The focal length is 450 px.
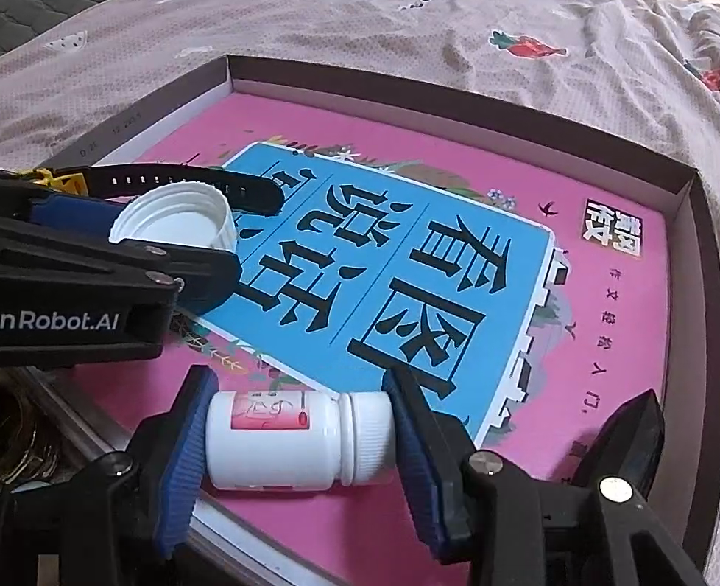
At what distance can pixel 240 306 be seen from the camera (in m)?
0.162

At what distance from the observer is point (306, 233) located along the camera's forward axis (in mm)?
188

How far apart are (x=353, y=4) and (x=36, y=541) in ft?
1.697

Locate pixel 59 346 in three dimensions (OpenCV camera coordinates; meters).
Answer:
(-0.058, 0.012, 0.073)

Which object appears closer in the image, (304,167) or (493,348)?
(493,348)

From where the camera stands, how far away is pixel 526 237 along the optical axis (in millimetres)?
187

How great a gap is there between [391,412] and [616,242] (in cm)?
14.4

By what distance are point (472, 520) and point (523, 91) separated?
1.002ft

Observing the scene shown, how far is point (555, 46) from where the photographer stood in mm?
352

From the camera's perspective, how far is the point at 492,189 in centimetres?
21.0

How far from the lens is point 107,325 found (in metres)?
0.081

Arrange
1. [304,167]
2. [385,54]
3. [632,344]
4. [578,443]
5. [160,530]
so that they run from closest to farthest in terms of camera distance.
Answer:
[160,530] < [578,443] < [632,344] < [304,167] < [385,54]

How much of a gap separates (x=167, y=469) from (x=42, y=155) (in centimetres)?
28.8

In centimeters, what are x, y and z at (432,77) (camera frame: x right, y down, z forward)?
(5.8, -15.9, 30.7)

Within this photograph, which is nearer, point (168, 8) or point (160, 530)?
point (160, 530)

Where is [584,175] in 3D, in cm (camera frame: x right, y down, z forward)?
(12.0, -5.8, 21.1)

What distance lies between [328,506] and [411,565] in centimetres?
2.9

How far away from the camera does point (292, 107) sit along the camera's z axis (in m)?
0.268

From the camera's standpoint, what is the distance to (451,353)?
0.150 metres

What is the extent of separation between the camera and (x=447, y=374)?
144 millimetres

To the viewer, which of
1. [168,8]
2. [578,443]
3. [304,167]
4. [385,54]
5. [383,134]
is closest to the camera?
[578,443]

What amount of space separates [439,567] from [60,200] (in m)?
0.178
